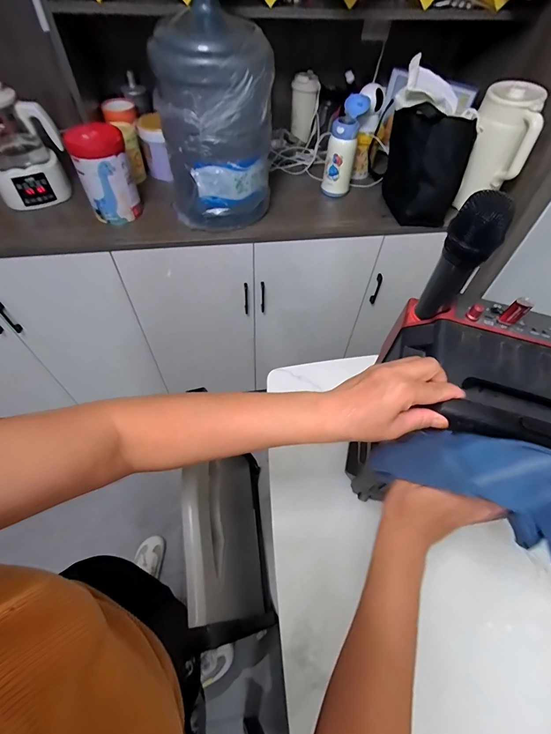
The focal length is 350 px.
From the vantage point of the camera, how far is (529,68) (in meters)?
0.911

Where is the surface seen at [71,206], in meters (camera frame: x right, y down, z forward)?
(-0.569, -0.446, 0.969)

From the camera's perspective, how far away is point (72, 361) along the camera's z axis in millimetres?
1206

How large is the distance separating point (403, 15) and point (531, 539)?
1.176 m

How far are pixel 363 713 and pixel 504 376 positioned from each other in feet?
1.107

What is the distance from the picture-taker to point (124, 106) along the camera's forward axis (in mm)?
1060

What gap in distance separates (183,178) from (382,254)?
60.1cm

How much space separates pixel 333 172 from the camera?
1008mm

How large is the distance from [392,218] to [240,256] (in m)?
0.462

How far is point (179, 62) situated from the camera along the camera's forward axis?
2.170ft

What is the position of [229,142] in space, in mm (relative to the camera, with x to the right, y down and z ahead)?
(-102, -505, 781)

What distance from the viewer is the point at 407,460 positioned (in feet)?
1.164

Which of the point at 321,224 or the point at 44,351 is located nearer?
the point at 321,224

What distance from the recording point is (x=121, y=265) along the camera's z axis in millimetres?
957

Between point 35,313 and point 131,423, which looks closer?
point 131,423

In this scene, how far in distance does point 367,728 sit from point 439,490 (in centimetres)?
20.2

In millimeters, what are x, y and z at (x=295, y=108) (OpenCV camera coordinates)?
(66, -868, 1166)

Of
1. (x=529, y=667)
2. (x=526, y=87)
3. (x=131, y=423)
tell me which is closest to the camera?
(x=131, y=423)

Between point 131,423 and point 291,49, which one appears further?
point 291,49

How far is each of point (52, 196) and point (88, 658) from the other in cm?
108.2

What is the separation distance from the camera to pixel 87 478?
0.946ft

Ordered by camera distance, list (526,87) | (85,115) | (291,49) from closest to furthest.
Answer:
(526,87)
(85,115)
(291,49)

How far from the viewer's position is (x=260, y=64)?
2.283ft
